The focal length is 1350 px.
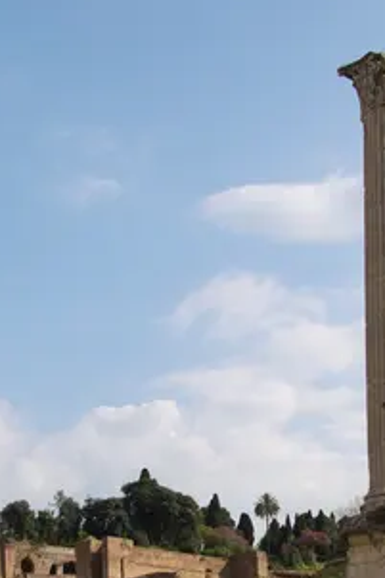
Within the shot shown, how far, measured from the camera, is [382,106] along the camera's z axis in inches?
929

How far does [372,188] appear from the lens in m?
23.2

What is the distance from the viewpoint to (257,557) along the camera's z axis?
76.4m

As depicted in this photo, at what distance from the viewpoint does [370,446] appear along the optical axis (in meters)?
22.3

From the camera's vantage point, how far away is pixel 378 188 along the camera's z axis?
23152 mm

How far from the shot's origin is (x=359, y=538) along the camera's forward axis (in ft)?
69.0

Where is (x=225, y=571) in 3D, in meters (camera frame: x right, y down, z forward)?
(1.92, 16.46, 77.86)

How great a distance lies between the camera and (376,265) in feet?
75.4

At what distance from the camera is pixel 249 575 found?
249 feet

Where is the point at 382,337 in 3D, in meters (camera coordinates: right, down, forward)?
(3.16, 0.82, 22.60)

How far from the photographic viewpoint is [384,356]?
22.5 m
